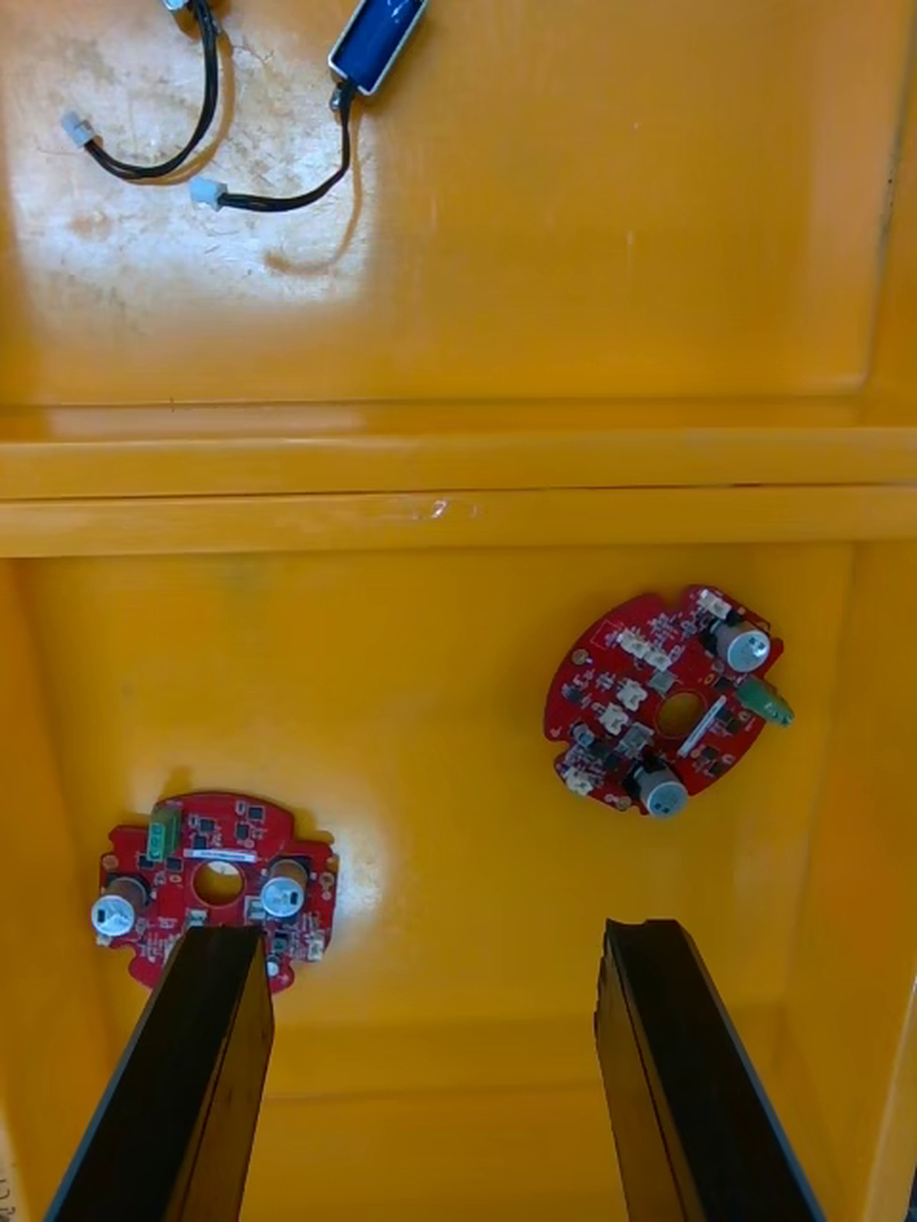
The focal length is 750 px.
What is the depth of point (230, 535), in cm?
19.6
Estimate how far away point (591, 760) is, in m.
0.278
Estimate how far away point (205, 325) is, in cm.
24.1
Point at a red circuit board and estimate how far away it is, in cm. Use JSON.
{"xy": [249, 837], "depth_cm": 29.1}
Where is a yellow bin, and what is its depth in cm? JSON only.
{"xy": [354, 516], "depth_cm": 19.6}
